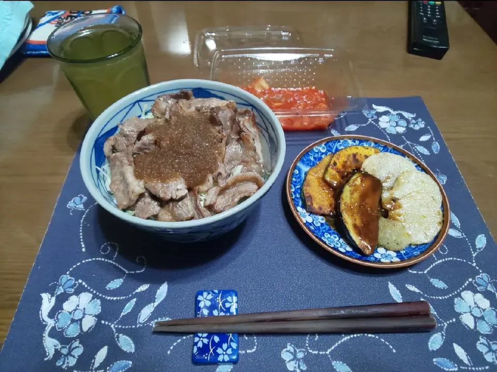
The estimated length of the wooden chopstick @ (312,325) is 0.19 m.
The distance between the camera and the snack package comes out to 0.49 m.
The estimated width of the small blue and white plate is 0.13 m.
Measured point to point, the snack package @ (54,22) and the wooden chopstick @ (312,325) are 0.48 m apart.
